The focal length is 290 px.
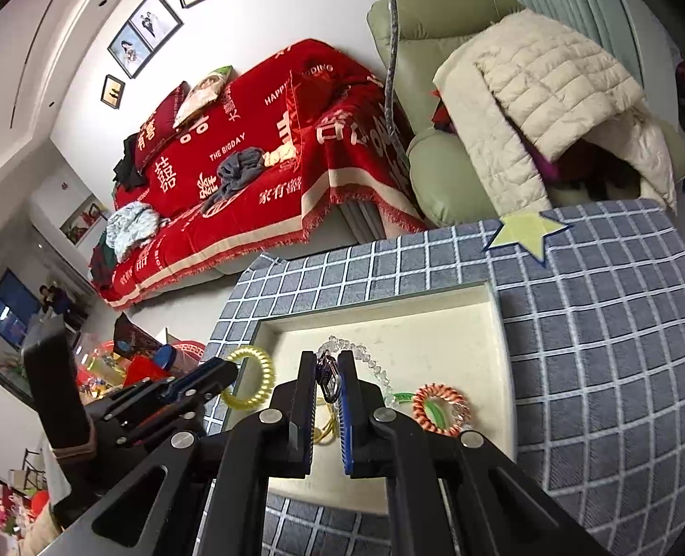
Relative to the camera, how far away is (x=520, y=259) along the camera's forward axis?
29.0 centimetres

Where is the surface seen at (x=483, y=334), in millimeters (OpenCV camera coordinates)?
(141, 55, 257)

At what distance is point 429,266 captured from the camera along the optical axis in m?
0.349

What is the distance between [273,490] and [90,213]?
15.553 ft

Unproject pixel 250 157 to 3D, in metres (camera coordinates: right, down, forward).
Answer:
(-0.456, -0.617, 1.308)

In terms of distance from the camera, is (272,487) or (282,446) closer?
(282,446)

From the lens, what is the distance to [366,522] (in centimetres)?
18.0

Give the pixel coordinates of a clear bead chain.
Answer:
[364, 356]

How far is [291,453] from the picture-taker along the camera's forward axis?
0.064 meters

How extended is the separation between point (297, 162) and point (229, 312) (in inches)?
33.22

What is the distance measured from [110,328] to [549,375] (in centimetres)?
381.0

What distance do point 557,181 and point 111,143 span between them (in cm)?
311.6

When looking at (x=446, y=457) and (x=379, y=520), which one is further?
(x=379, y=520)

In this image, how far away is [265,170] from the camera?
1.277 m

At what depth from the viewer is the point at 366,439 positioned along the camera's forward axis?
71 mm

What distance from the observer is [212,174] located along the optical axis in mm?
1578

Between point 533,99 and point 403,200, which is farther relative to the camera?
point 403,200

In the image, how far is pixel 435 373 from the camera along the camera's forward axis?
254mm
